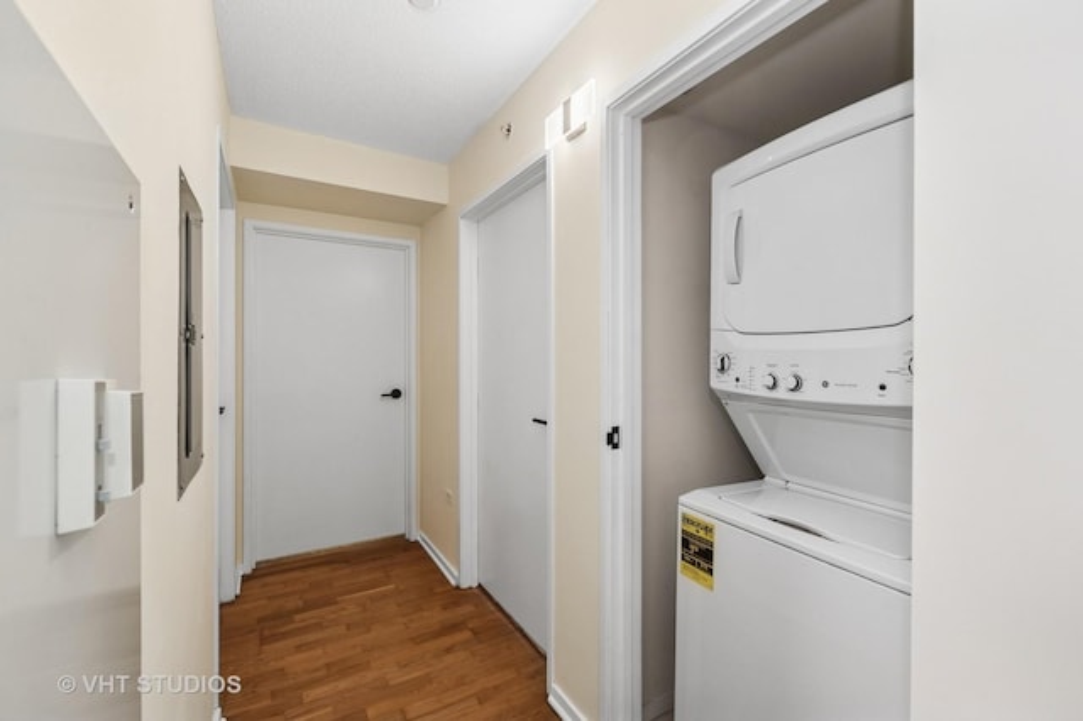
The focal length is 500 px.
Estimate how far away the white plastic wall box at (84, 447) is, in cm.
41.6
